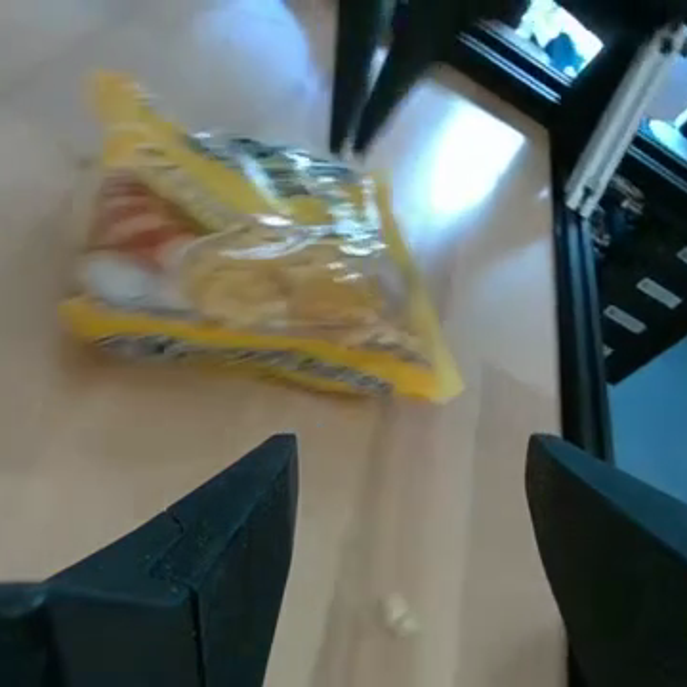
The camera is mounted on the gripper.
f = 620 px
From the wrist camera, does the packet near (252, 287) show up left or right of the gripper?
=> Left
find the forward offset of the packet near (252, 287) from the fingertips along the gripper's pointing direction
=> ~0.103 meters
